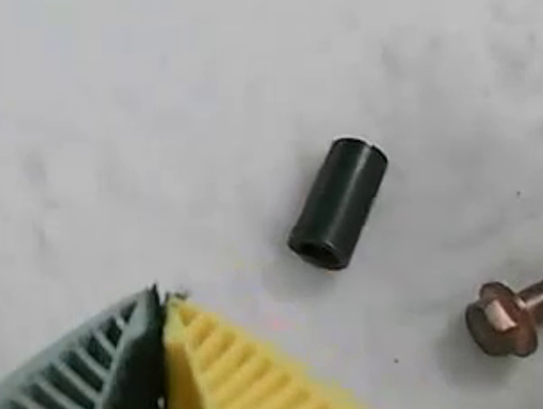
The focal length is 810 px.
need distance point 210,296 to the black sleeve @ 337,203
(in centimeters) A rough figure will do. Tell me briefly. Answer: A string stretched from point 210,296 to the black sleeve @ 337,203 would measure 4 centimeters.
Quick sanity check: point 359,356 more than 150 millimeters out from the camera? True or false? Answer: true
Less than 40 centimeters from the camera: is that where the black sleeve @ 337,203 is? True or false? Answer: true
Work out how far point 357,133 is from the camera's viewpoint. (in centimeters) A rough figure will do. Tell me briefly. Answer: Point 357,133 lies at roughly 24 centimeters from the camera.
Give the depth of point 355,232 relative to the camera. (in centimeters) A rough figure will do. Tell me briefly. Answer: The camera is separated from point 355,232 by 22 centimeters.
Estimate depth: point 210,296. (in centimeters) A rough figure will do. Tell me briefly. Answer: Point 210,296 appears at a camera distance of 22 centimeters.
